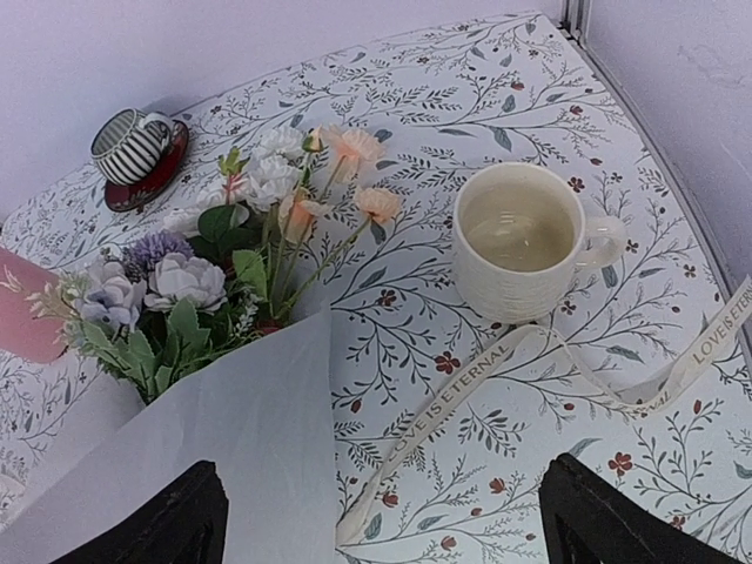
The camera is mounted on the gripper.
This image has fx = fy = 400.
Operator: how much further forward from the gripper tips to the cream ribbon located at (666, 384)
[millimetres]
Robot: 131 mm
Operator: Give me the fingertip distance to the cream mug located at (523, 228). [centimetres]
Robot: 26.5 cm
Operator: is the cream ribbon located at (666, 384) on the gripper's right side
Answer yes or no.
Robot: yes
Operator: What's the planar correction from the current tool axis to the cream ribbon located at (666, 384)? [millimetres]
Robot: right: 229 mm, then down: 97 mm
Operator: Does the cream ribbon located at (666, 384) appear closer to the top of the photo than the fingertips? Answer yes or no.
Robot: yes
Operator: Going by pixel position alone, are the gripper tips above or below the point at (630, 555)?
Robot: above
